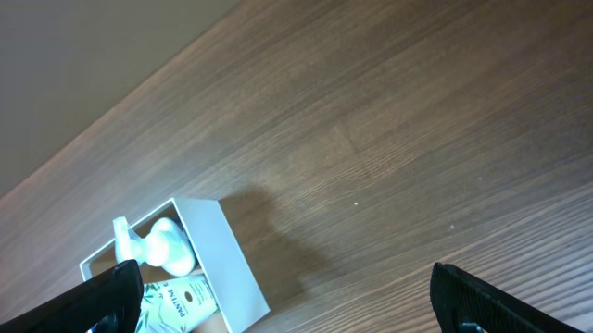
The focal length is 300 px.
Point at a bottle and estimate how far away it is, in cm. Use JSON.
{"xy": [161, 250], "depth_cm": 35.1}
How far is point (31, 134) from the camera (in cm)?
55.8
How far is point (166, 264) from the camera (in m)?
0.360
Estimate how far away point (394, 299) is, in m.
0.377
